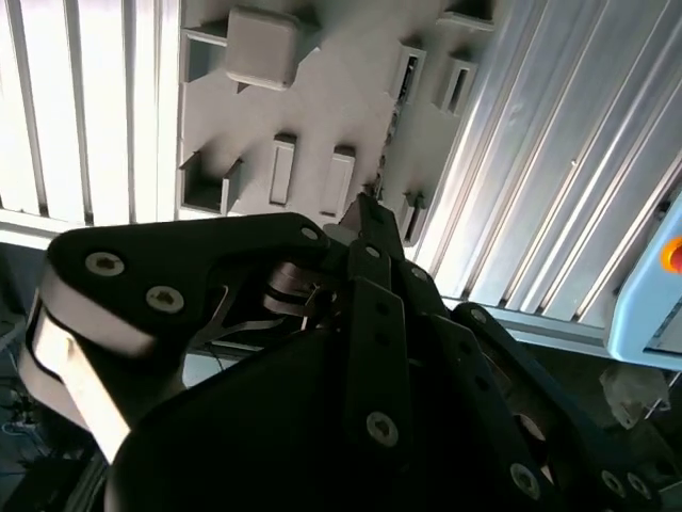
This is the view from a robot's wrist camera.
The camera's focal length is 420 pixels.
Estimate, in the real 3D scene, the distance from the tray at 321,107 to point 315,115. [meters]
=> 0.008
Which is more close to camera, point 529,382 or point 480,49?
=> point 529,382
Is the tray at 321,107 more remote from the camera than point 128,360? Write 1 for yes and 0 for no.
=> 1
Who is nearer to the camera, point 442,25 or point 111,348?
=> point 111,348
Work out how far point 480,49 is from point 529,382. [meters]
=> 0.264
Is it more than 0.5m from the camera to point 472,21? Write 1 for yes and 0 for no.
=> 0
